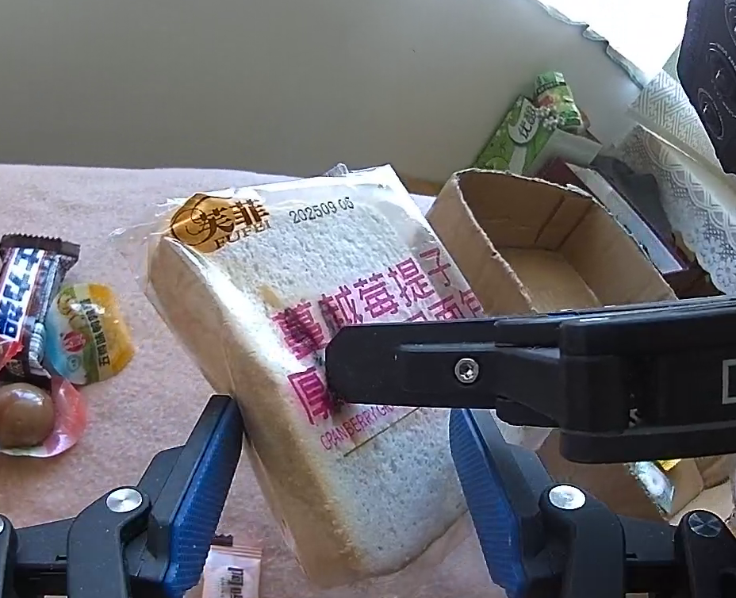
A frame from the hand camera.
1. Pixel (x=468, y=53) — depth (centimetres)? Roughly is fine. Reply in plain English.
From where the picture was taken, pixel (x=468, y=53) is about 74 centimetres away.
2. Can you see the bread? (Y/N)
Y
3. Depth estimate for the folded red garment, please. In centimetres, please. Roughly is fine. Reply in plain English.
I can't answer that: there isn't a folded red garment in the photo.
4. How far is the brown egg pack from me, looking through this camera (centimetres)? Roughly is fine. Reply in plain English.
The distance from the camera to the brown egg pack is 14 centimetres.
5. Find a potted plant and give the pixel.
I can't answer that: there isn't a potted plant in the photo.
